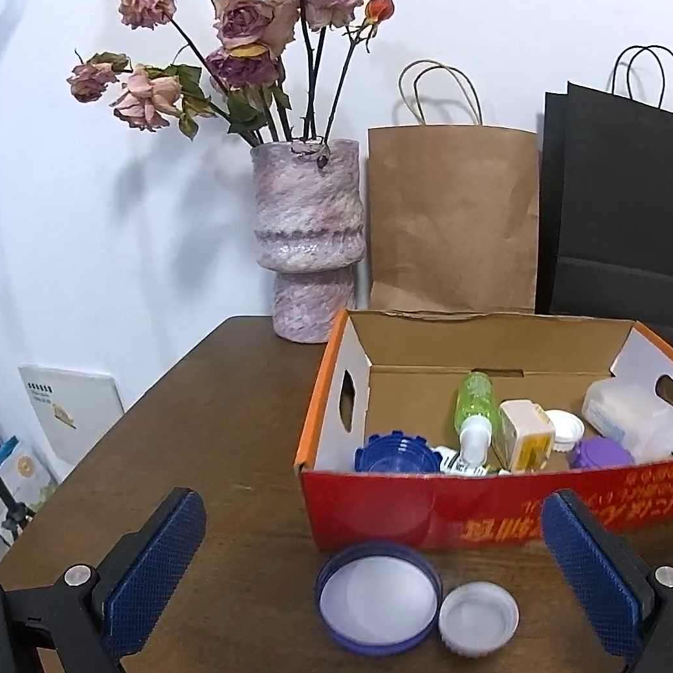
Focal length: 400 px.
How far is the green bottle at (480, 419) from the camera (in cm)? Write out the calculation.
True size ~ 3.1 cm
Edge pixels: (454, 419), (497, 419)
Apparent size = 497 - 454 = 43 px
Depth = focal length * true size / apparent size = 400 * 3.1 / 43 = 28.8 cm
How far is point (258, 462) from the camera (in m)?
0.29
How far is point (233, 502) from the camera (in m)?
0.26
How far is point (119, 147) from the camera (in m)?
0.48
